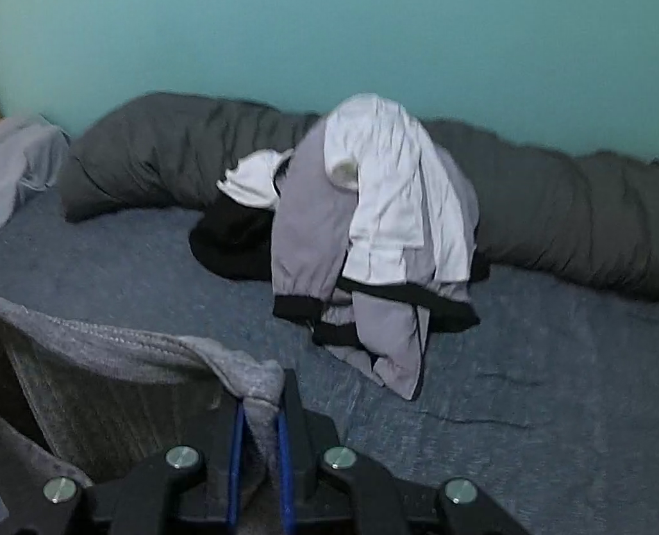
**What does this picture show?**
A gripper holds a piece of grey fabric over a bed where a pile of grey, white and black clothes lies against a rolled dark grey duvet.

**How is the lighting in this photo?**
The lighting is rather dim, but the main things can still be made out.

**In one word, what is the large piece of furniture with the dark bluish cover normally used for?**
Sleeping

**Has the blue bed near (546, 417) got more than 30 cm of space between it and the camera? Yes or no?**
Yes

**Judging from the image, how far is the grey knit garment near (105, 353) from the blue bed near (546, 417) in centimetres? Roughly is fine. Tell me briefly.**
approx 62 cm

